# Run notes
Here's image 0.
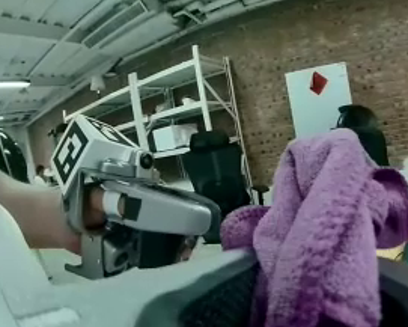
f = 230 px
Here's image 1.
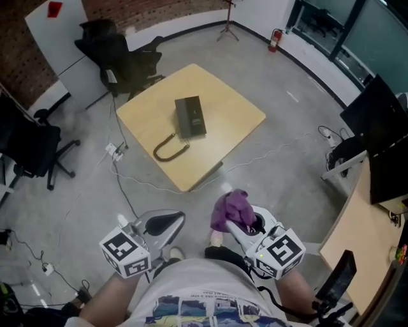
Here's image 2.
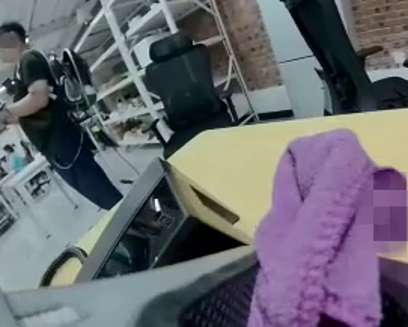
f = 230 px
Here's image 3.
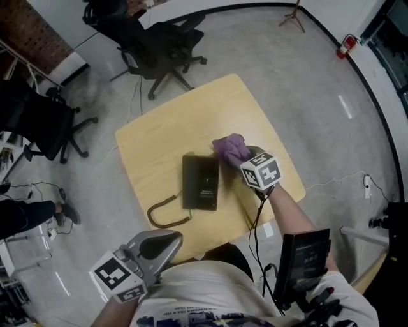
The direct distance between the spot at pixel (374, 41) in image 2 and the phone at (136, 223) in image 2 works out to 196 centimetres.
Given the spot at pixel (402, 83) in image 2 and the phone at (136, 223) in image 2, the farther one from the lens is the spot at pixel (402, 83) in image 2.
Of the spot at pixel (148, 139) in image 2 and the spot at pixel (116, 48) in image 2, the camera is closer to the spot at pixel (116, 48) in image 2.
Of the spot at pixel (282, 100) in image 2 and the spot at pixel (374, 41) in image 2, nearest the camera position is the spot at pixel (374, 41) in image 2.
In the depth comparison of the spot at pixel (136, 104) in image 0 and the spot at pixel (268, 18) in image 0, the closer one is the spot at pixel (268, 18) in image 0.
